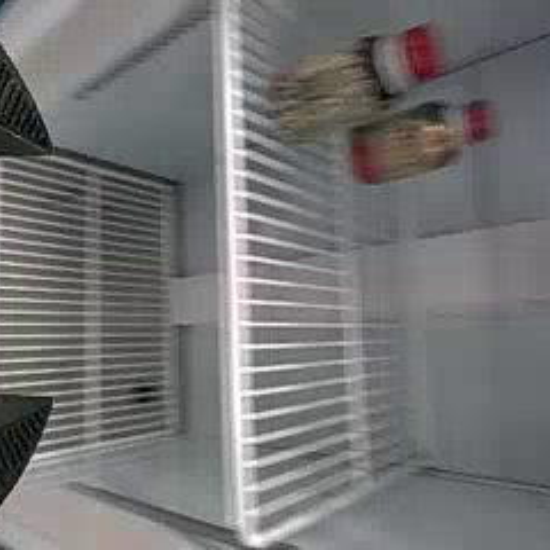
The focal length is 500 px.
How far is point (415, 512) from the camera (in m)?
0.44
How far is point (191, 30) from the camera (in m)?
0.50
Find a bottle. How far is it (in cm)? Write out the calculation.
Location: (409, 143)
Edge pixels: (412, 110), (431, 167)
Span in pixels = √((431 - 412)² + (167 - 110)²) = 60 px
True span ≈ 5.6 cm
Depth = focal length × true span / span in pixels = 500 × 5.6 / 60 = 46.7 cm
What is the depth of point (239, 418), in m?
0.35
